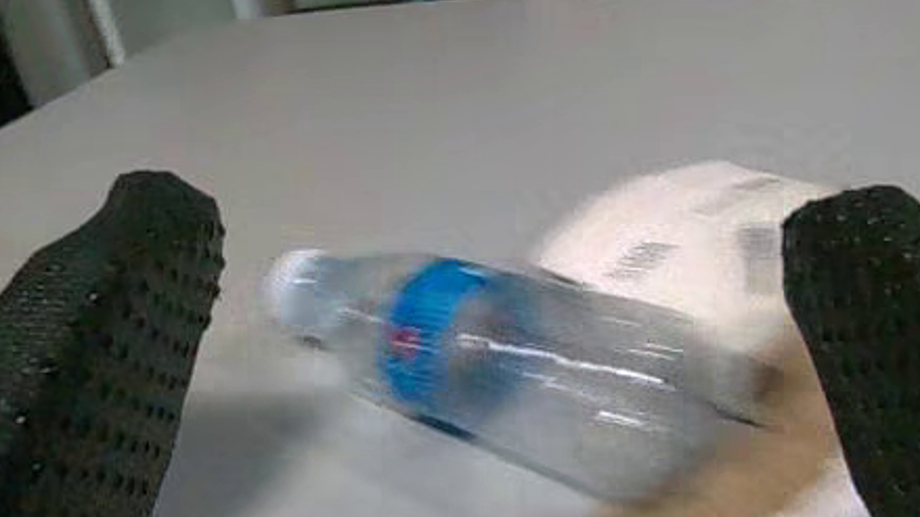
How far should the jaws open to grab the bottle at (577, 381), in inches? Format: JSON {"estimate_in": 2.0}
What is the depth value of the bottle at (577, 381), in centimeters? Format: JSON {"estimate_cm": 23.3}
